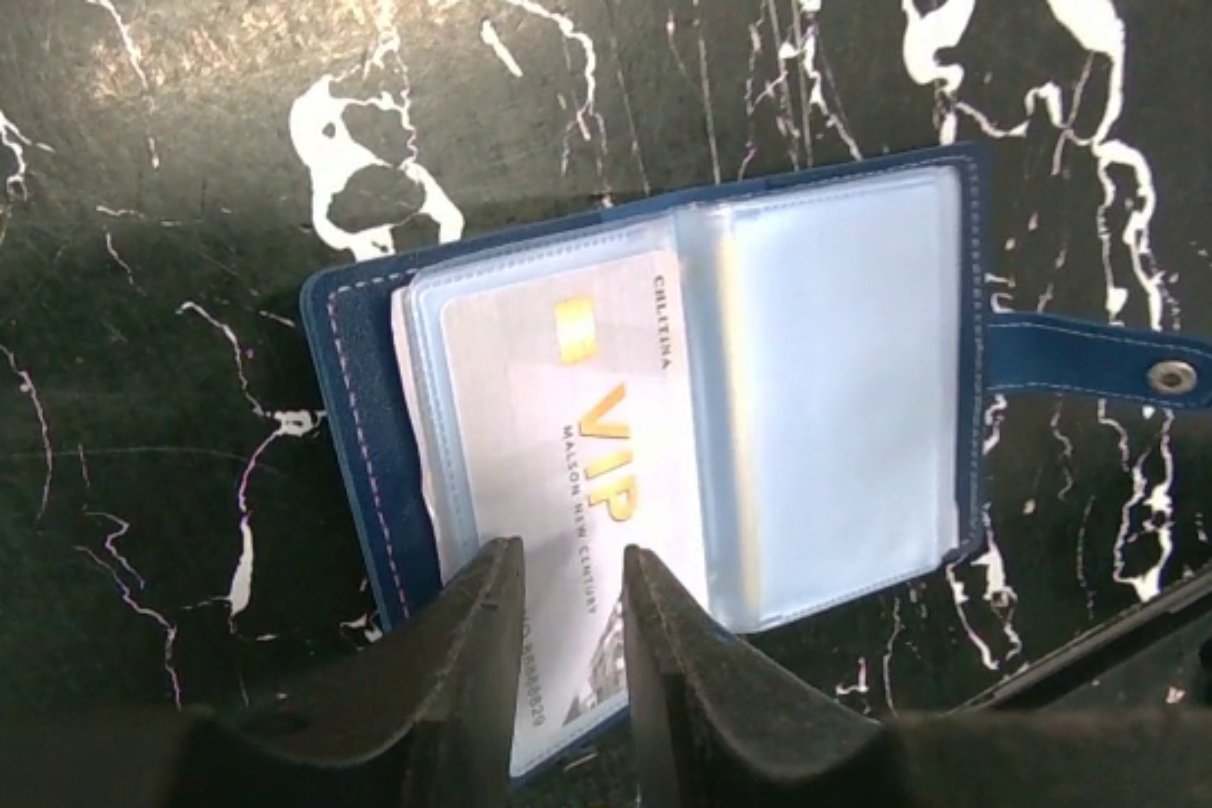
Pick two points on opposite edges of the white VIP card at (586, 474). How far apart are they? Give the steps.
Real size ≈ 8.9 cm
Endpoints: (556, 275), (622, 706)
Size in the image = √((622 - 556)² + (706 - 275)²) = 436 px
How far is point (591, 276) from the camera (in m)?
0.16
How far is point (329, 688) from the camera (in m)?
0.09
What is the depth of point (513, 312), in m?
0.15
